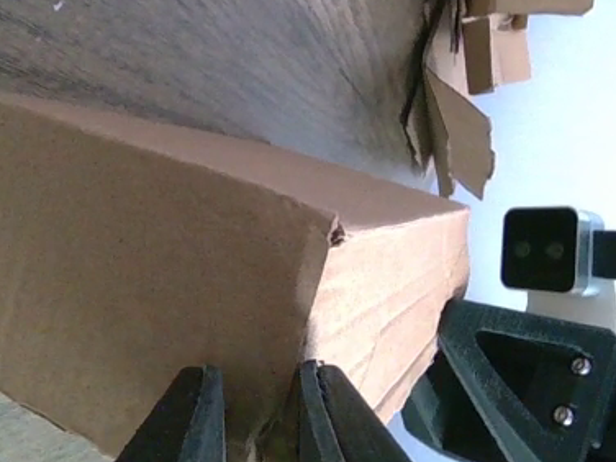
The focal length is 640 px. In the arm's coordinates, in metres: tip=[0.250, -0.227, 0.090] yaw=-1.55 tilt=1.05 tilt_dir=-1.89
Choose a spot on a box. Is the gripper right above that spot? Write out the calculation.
Box: pixel (72, 253)
Going straight down, the gripper lands at: (156, 344)
Offset right in the image ≈ 0.004 m
Offset up in the image ≈ 0.005 m
Image right, in the arm's axes = (cos(yaw), sin(yaw)) = (cos(-1.55), sin(-1.55)) = (0.021, -1.000)
Image up, in the arm's axes = (-sin(yaw), cos(yaw)) = (1.000, 0.021)
Move = offset right × image right + offset up × image up = 0.004 × (0.021, -1.000) + 0.005 × (1.000, 0.021) = (0.005, -0.004) m
New position = tip + move = (0.250, -0.227) + (0.005, -0.004) = (0.255, -0.231) m
Length of the move = √(0.005² + (-0.004)²) = 0.006 m
Lined up (within 0.02 m)? 0.006 < 0.02, so yes
